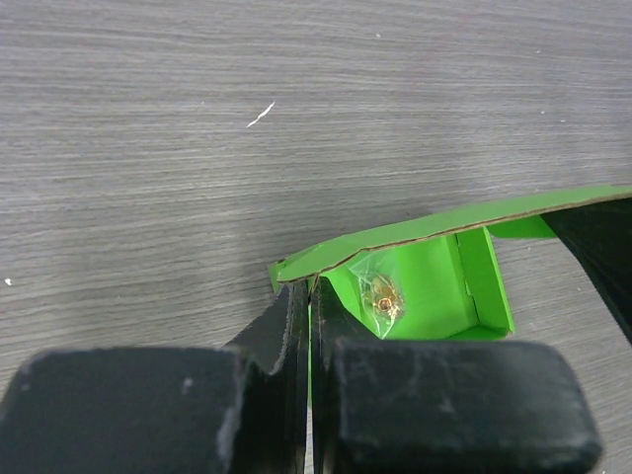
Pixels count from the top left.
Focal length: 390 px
### depth of the point at x=571, y=16 relative to the point at x=41, y=184, how much more
Report lengths in meters. No need to be exact.
0.16

### depth of the point at x=530, y=270 relative to the point at x=62, y=197, how much more
Report lengths in meters. No need to be exact.
0.09

### depth of the point at x=200, y=173 relative to the point at x=549, y=372, how much more
Report lengths in meters. No need to be exact.
0.19

